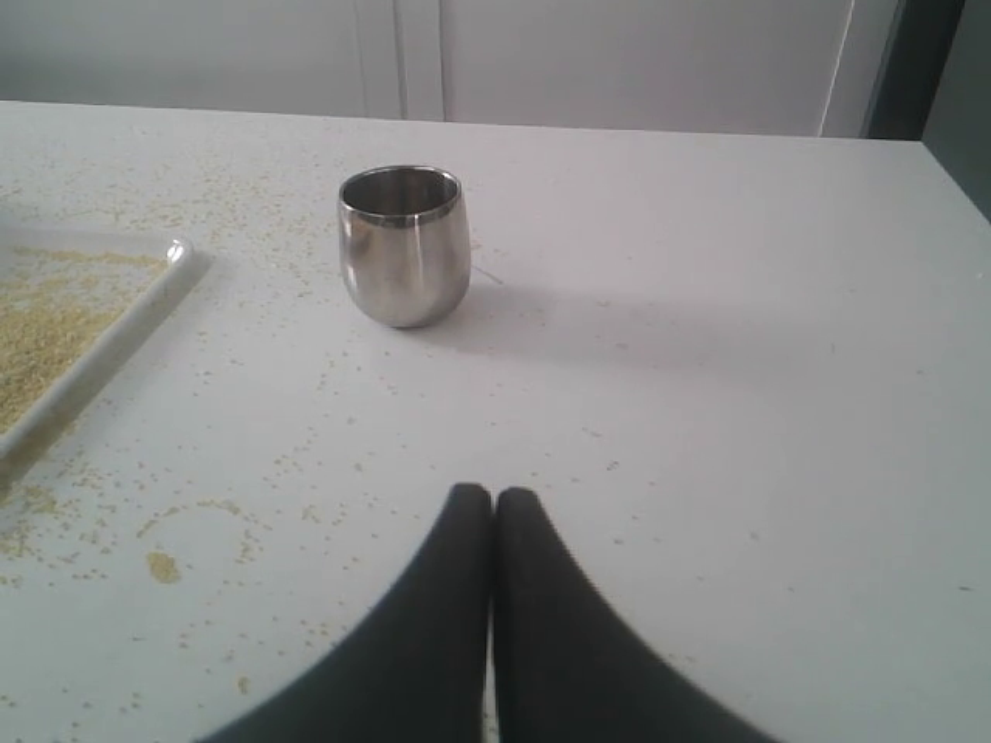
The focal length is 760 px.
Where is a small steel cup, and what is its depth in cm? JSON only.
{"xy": [404, 246], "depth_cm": 41.7}
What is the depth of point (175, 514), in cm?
34.3
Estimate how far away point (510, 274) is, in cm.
51.3
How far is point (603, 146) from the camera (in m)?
0.70
